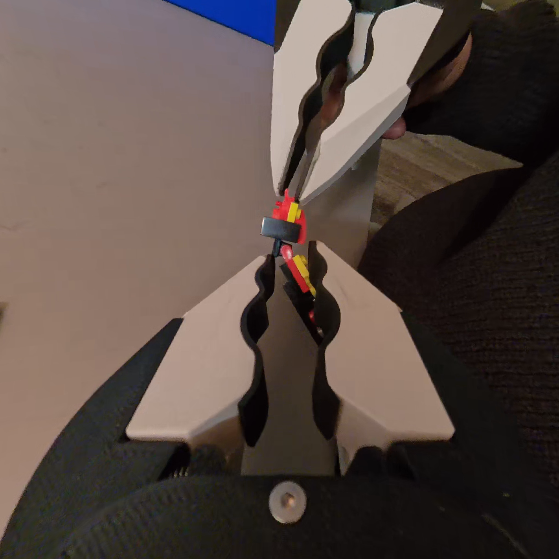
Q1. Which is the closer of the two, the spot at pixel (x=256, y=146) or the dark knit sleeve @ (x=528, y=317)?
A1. dark knit sleeve @ (x=528, y=317)

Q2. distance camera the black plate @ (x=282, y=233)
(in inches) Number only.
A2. 5.2

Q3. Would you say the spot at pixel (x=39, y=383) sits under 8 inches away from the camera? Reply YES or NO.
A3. YES

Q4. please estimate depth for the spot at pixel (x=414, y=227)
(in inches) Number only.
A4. 9.2

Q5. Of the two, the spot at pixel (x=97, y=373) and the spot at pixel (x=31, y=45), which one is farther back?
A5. spot at pixel (x=31, y=45)

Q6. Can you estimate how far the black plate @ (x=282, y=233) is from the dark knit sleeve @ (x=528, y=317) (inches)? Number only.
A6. 5.1

